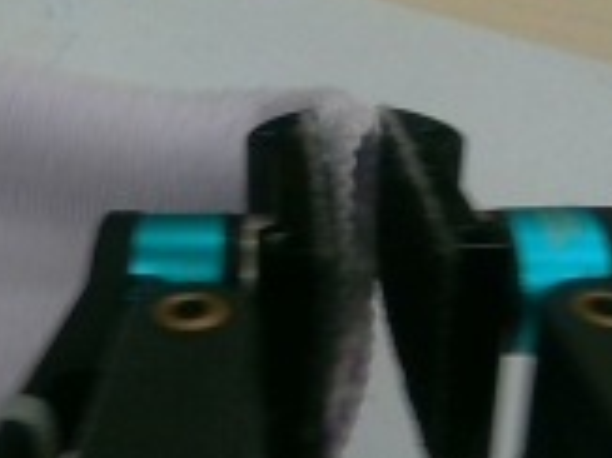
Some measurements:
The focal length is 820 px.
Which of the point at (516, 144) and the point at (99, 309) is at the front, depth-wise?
The point at (99, 309)
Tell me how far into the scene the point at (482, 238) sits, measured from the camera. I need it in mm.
79 mm
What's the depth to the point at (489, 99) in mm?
214 mm
